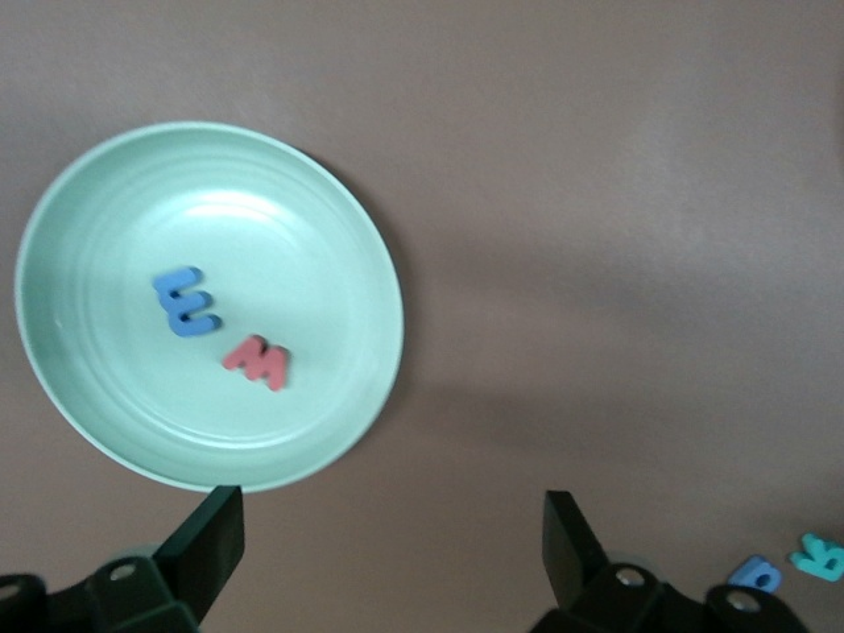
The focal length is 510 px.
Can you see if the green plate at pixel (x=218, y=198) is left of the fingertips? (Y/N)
Y
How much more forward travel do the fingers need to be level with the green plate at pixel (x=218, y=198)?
4.8 in
